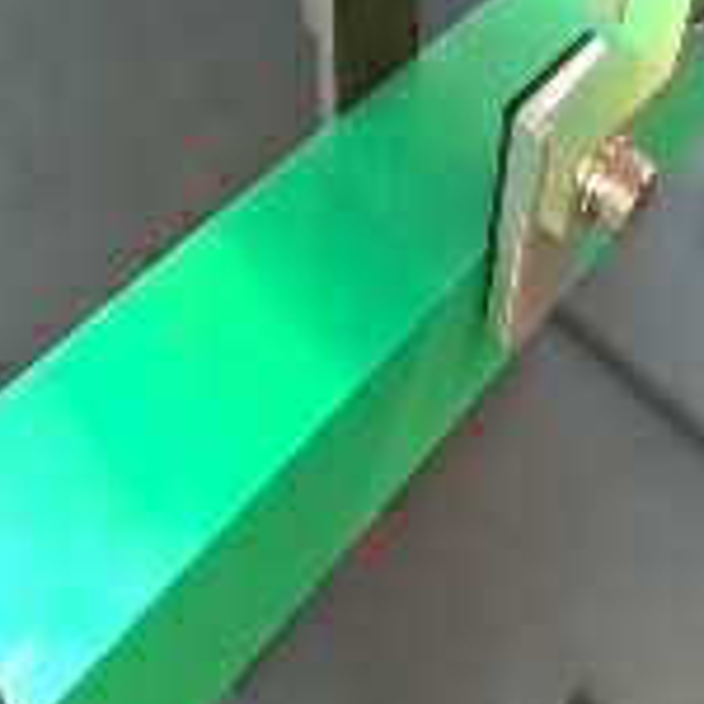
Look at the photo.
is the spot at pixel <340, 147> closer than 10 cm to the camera no
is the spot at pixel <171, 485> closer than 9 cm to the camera no
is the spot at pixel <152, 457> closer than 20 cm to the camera yes
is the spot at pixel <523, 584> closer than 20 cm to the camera no
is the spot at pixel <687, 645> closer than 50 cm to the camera yes
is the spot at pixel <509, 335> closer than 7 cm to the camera no
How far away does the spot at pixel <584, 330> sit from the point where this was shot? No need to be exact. 42 cm
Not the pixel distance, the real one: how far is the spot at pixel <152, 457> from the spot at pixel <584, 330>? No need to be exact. 35 cm
